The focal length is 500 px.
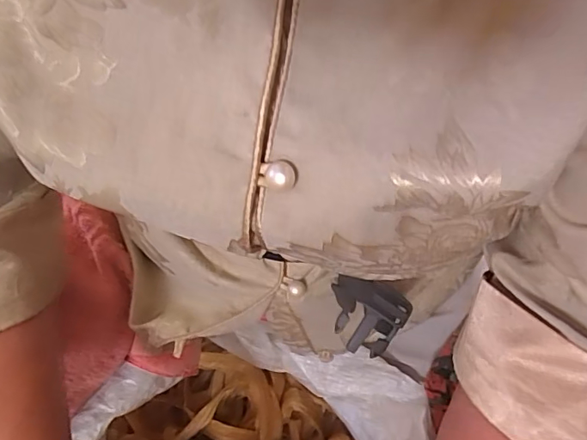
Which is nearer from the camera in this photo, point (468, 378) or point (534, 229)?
point (534, 229)

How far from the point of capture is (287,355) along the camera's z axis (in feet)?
1.46

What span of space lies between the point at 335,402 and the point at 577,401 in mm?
231

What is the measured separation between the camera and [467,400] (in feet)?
0.97

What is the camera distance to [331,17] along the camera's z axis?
18.0cm

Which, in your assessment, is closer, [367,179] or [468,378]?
[367,179]

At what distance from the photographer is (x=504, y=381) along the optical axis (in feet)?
0.90

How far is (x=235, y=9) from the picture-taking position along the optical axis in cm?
17.9

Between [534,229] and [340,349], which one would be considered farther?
[340,349]

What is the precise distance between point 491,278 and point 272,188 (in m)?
0.19

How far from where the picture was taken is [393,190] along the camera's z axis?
18.2cm

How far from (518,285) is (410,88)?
0.523 ft

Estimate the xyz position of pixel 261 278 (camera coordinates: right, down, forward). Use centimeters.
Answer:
(-2.2, 3.9, 33.6)

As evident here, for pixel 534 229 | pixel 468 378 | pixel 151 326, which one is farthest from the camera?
pixel 151 326

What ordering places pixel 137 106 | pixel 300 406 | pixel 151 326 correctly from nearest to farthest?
pixel 137 106 → pixel 151 326 → pixel 300 406

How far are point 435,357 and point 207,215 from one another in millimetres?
289

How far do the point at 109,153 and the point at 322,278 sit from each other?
0.584 feet

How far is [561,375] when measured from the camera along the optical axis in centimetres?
25.8

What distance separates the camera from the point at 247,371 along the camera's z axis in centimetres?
50.8

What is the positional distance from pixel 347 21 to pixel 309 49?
17mm

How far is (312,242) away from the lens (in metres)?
0.20

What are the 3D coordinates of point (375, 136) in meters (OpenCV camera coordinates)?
(0.030, -0.031, 0.185)

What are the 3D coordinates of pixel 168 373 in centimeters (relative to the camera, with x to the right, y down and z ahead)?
(-11.0, 13.5, 43.5)
